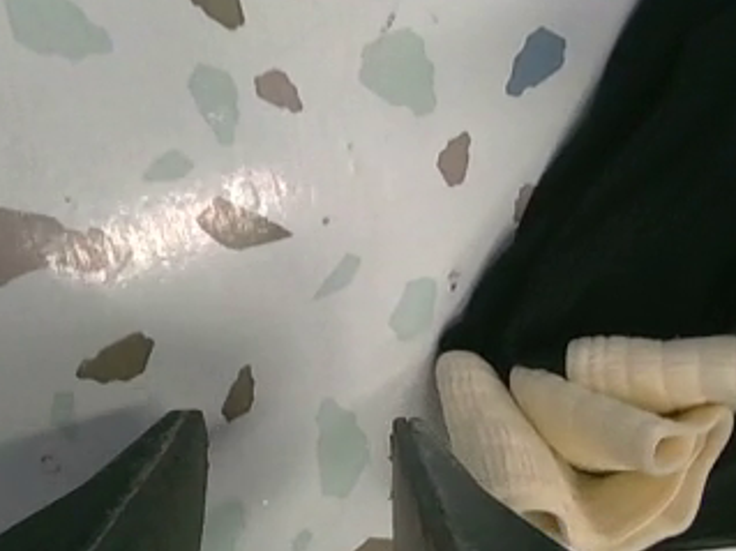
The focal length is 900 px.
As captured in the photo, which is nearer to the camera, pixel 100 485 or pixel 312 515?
pixel 100 485

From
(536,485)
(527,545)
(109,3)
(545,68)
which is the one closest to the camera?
(527,545)

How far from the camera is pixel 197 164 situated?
150 mm

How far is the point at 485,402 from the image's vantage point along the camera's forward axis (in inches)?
7.11

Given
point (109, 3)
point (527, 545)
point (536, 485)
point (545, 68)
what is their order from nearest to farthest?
point (527, 545) → point (109, 3) → point (536, 485) → point (545, 68)

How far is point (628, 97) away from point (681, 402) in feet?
0.25

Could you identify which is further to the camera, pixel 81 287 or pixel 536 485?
pixel 536 485

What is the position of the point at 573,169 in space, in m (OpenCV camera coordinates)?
(0.047, -0.024, 0.206)

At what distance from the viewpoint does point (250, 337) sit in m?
0.16

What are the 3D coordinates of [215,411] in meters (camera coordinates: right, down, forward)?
(-0.028, 0.025, 0.162)

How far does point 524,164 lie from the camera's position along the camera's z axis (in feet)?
0.65

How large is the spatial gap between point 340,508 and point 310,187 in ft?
0.22

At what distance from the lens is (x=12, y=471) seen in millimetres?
141

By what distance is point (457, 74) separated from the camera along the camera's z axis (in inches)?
7.14

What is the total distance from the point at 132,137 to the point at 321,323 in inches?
2.03

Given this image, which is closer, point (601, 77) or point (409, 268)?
point (409, 268)

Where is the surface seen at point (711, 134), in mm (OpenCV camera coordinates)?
(83, -34, 218)

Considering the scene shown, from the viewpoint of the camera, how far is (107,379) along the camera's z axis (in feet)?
0.48

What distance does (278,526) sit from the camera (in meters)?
0.17

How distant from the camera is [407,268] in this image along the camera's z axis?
182mm

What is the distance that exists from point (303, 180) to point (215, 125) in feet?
0.07

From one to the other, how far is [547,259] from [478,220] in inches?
0.77

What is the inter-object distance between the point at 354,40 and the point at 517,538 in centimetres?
10.2
